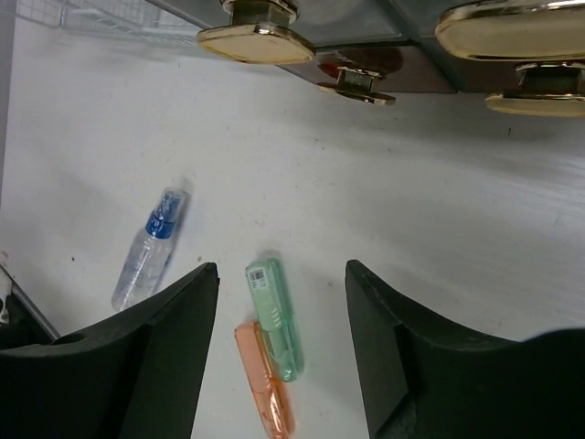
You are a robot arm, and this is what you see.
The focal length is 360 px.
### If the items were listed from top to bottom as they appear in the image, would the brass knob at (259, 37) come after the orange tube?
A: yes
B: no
B

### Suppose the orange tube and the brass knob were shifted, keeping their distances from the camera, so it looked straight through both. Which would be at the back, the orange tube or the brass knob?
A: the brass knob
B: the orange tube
B

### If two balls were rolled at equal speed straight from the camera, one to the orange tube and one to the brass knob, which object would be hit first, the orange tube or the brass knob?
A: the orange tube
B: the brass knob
B

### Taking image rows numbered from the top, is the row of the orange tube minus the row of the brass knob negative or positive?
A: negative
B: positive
B

